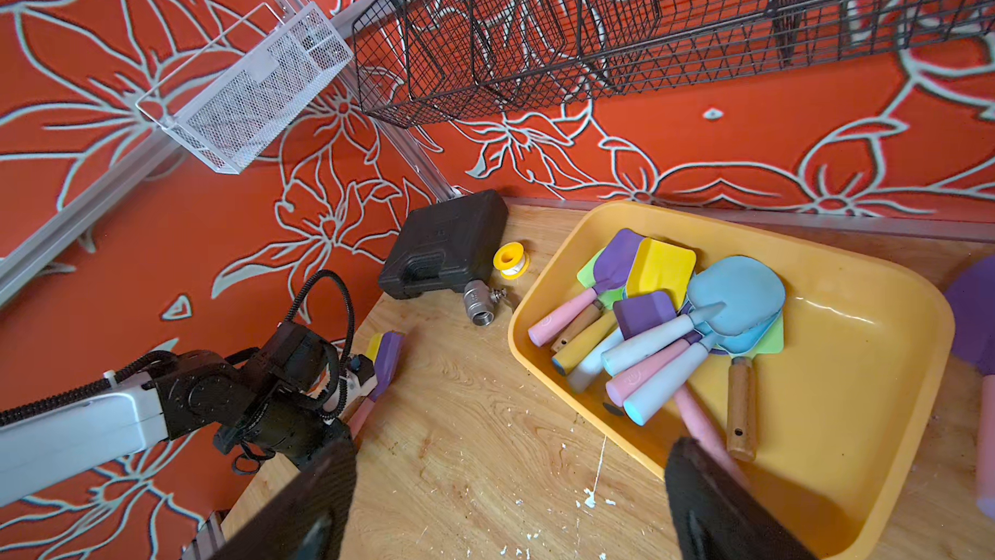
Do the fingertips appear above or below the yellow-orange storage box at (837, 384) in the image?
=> below
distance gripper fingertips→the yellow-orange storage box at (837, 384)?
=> ~388 millimetres
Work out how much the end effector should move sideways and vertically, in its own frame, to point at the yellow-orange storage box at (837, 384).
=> right 297 millimetres; down 164 millimetres
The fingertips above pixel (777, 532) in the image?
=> yes
